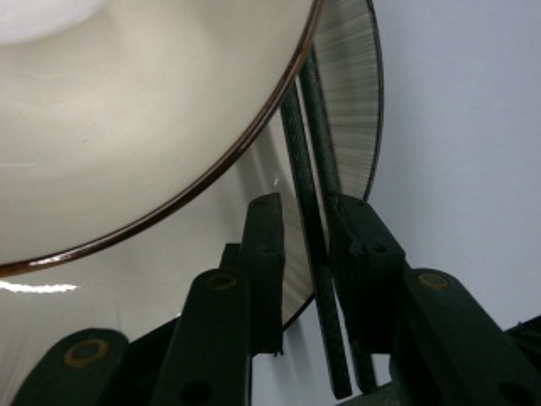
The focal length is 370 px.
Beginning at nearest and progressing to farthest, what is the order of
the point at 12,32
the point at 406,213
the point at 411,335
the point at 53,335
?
the point at 411,335 → the point at 12,32 → the point at 53,335 → the point at 406,213

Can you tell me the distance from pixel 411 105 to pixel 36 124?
12.8 cm

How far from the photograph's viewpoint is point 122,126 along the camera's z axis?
101 millimetres

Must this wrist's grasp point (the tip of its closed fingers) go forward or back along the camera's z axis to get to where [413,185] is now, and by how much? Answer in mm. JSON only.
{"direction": "forward", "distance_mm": 38}

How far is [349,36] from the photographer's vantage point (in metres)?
0.111

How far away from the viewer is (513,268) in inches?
6.77

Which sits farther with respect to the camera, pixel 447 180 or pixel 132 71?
pixel 447 180

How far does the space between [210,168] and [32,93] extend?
2.78 inches

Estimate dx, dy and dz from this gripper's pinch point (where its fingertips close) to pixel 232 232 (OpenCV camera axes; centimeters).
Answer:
(-2.3, 0.4, 1.6)

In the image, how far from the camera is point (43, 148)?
9.8 cm

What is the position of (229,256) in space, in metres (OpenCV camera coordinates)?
(-0.009, 0.012, 0.083)

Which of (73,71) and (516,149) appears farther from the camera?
(516,149)

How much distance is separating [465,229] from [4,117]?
0.565 ft

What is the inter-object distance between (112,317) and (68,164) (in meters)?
0.056

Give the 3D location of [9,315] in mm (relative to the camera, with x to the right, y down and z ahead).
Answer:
(-83, 36, 117)

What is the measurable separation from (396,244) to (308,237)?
2.5 cm

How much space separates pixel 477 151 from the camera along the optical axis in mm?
155

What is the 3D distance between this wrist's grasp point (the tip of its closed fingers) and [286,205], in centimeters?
0.9

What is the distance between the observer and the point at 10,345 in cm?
11.6

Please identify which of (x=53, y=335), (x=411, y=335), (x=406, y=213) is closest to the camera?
(x=411, y=335)

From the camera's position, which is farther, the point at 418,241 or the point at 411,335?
the point at 418,241

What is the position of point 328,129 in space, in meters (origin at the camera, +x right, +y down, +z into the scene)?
(0.015, -0.019, 0.096)

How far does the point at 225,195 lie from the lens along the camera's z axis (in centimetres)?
12.6

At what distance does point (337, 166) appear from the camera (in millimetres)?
94

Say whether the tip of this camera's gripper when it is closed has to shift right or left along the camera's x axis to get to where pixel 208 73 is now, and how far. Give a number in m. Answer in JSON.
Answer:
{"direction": "left", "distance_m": 0.026}

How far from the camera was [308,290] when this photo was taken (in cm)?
9.8

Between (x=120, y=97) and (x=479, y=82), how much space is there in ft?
0.448
